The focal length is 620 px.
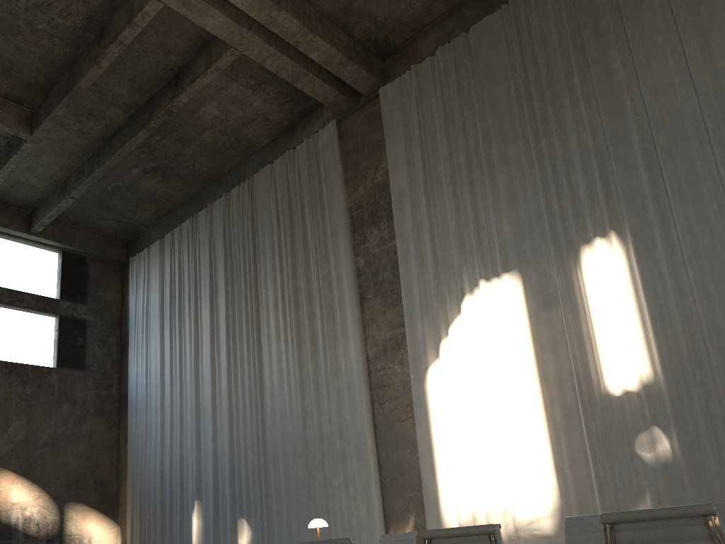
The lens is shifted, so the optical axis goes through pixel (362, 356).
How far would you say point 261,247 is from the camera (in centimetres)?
1281

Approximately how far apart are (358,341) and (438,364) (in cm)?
169

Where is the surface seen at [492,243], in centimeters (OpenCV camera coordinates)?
(190, -165, 912)

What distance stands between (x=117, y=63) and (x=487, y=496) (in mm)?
9576

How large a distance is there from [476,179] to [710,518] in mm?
7965

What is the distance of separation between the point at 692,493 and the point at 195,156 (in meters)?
11.6

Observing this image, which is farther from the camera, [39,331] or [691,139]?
[39,331]

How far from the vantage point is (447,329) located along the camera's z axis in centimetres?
945

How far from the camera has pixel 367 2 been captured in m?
10.2

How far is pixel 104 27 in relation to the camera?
10143mm

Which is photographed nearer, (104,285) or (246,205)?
(246,205)

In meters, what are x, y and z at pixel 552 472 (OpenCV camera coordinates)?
(2.43, 1.49, 7.96)

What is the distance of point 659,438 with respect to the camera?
7.15m

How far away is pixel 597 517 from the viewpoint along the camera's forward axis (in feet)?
14.4

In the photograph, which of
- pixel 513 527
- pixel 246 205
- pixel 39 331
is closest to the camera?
pixel 513 527

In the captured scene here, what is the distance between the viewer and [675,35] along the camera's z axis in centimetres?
779

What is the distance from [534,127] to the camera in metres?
8.94

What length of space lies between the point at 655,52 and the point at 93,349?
13795 mm

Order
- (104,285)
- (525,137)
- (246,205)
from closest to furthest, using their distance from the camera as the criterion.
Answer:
(525,137), (246,205), (104,285)

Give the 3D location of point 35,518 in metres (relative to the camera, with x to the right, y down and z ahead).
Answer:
(-7.30, 3.62, 13.90)

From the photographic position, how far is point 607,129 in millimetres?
8162

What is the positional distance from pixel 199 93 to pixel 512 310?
24.5 ft

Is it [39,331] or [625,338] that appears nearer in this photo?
[625,338]
